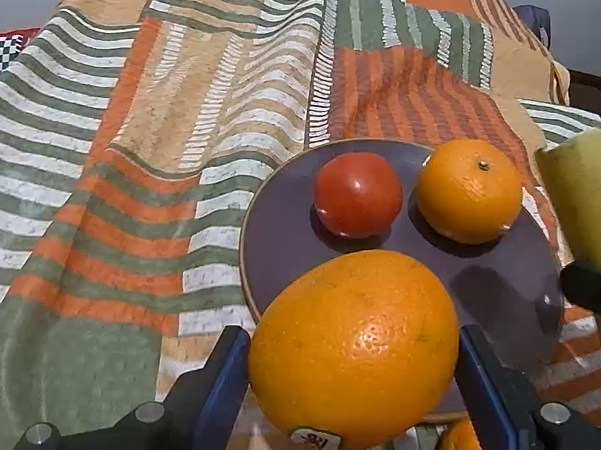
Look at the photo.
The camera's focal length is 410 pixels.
Sliding the orange @ (x=469, y=189) away from the red tomato @ (x=358, y=198)? Push it left or right, as the camera sees it?
right
If this shot were printed on clear film and looked at from the front, would the red tomato @ (x=358, y=198) appear on the left or right of the orange @ (x=469, y=189)?
left
If the dark purple plate @ (x=502, y=284) gets towed away from the middle of the image, which side goes first, right or left?
right
In photo terms, if a rope tied to the dark purple plate @ (x=502, y=284) is pulled leftwards, does the dark purple plate @ (x=502, y=284) move toward the centre or away from the centre?
toward the centre
